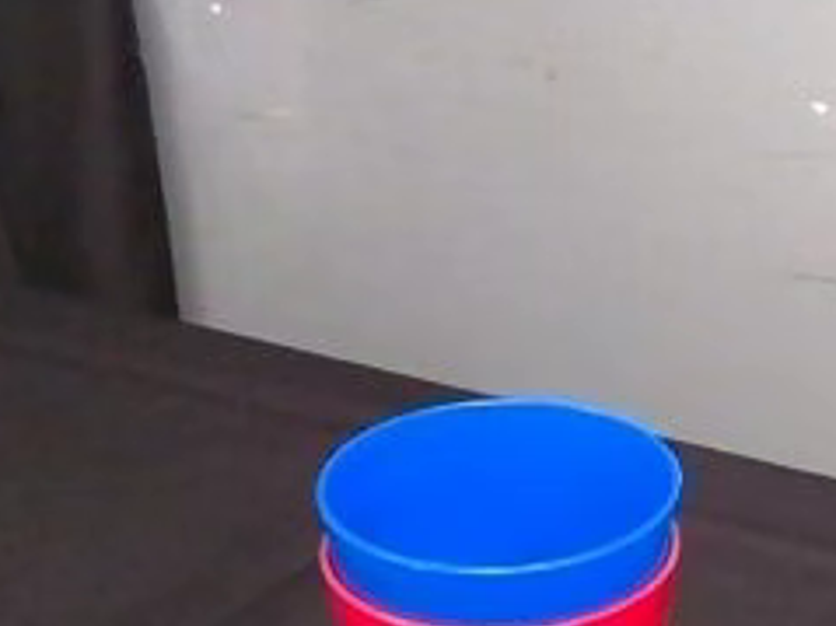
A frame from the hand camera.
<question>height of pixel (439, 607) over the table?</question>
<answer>Around 0.084 m</answer>
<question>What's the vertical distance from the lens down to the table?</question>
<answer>Around 0.205 m</answer>
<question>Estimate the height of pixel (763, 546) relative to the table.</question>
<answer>Around 0.000 m</answer>
